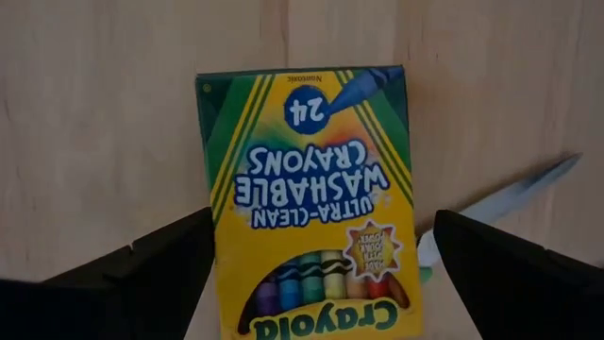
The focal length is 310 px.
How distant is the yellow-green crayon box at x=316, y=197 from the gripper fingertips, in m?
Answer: 0.012 m
